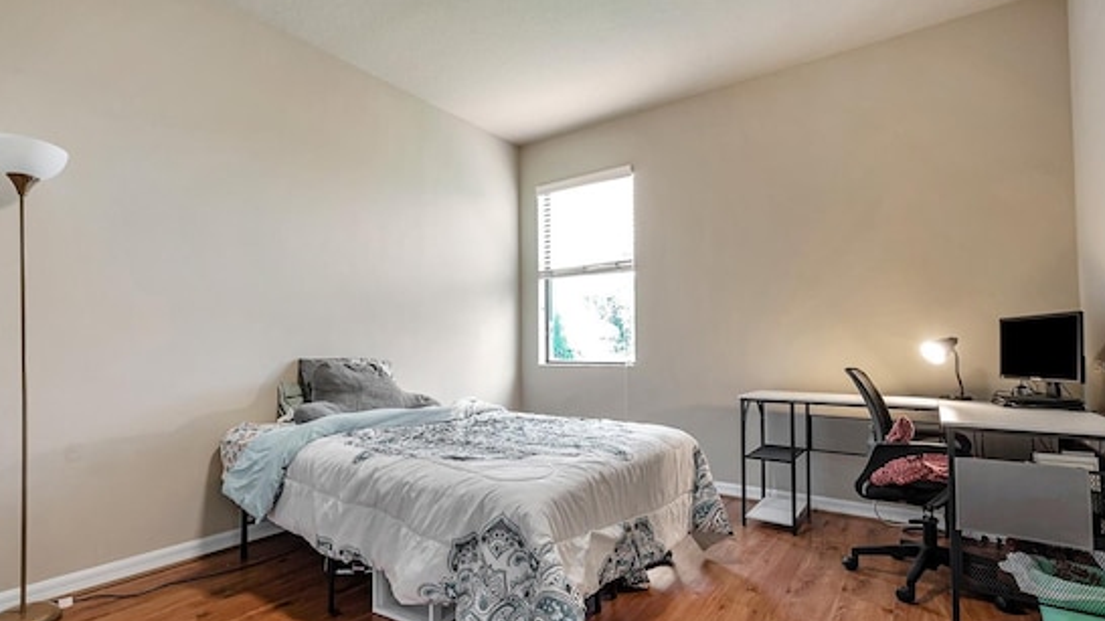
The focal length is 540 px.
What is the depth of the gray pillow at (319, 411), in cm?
283.2
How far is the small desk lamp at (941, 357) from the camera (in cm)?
297.1
